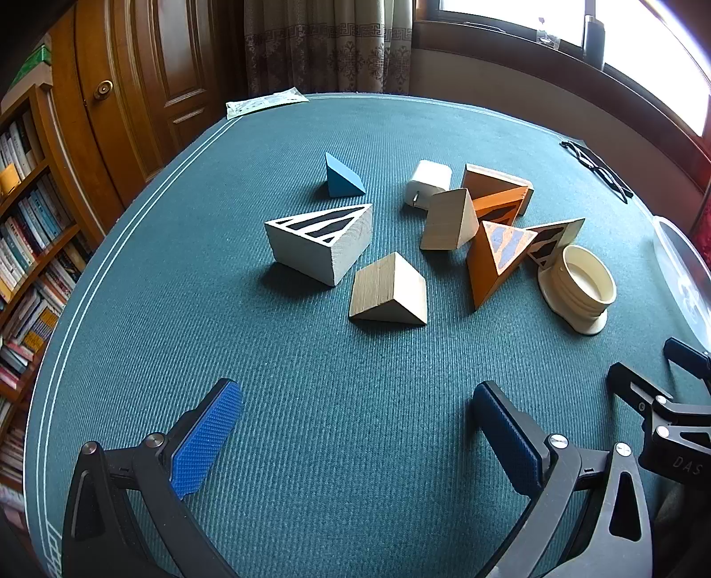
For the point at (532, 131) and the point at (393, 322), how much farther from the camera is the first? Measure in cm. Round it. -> 23
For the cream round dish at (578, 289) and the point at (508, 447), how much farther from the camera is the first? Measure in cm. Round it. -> 5
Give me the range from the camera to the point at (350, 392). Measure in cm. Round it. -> 11
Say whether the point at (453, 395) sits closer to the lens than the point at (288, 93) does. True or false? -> True
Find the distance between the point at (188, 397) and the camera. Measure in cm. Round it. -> 11
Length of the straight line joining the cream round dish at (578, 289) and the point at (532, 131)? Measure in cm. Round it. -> 45
